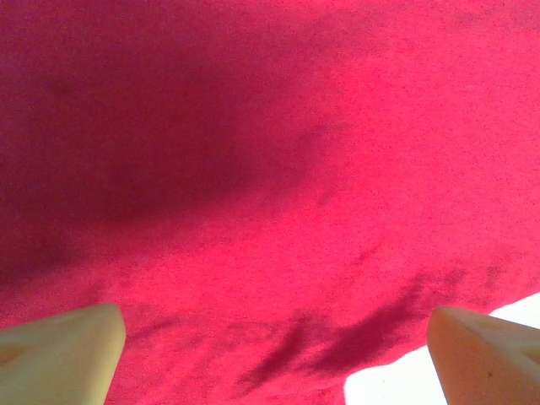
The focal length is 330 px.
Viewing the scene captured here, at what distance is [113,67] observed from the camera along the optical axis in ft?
0.36

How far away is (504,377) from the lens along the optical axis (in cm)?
6.4

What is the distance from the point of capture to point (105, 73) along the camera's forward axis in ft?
0.36

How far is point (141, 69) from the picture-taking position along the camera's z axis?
0.11 meters

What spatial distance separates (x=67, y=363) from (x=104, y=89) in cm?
8.4

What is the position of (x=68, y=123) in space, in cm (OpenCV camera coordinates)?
(-6.6, -2.6, 10.7)

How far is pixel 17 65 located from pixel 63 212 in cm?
4.7

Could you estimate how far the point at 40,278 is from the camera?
109mm

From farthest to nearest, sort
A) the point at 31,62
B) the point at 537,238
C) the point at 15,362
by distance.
the point at 537,238 → the point at 31,62 → the point at 15,362

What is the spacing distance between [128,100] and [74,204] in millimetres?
40

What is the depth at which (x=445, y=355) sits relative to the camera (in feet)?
0.28

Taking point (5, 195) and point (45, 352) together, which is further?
point (5, 195)

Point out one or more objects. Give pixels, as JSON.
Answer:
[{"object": "red cloth", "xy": [295, 169]}]

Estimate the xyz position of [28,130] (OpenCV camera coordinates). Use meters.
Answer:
(-0.077, -0.023, 0.103)

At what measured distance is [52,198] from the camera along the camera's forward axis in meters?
0.11

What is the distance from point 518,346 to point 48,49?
0.15 metres

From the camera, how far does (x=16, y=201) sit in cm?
10.5
